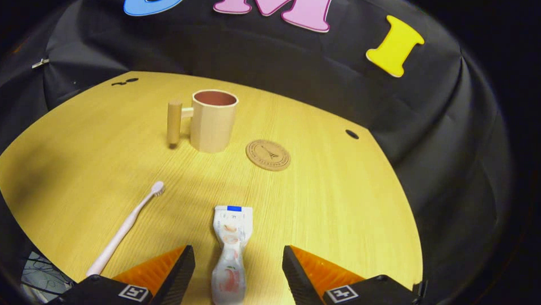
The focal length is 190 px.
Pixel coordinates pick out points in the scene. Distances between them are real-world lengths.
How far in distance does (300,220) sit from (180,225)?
0.175 metres

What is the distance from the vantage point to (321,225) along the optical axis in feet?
0.866

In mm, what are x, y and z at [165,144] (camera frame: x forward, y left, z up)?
(299, 193, 21)

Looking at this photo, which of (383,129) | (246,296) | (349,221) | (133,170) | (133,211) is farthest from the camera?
(383,129)

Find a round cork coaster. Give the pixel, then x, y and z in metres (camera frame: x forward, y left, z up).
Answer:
(268,155), at (0.368, 0.004, -0.006)

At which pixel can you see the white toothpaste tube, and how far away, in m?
(229, 259), 0.150 m

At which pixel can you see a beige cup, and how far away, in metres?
[213,120], 0.279 metres

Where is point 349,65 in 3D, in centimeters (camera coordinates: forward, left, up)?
(53.2, -29.1, 34.8)

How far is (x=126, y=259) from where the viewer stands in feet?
0.396

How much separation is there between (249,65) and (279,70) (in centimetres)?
10.9

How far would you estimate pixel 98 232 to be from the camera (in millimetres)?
127

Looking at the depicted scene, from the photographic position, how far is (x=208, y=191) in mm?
249

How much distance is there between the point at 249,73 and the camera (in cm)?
61.8

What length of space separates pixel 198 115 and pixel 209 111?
2.1 centimetres

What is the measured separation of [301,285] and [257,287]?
4.56 inches

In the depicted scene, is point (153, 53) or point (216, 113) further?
point (153, 53)

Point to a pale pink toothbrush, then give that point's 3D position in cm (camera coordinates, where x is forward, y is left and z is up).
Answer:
(125,231), at (14.4, 16.9, -10.3)

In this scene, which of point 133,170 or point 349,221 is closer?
point 133,170

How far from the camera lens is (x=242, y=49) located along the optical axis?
536 millimetres

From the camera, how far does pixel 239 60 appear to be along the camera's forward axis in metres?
0.576

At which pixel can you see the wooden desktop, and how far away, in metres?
(340, 211), 0.305 metres

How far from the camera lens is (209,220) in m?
0.211
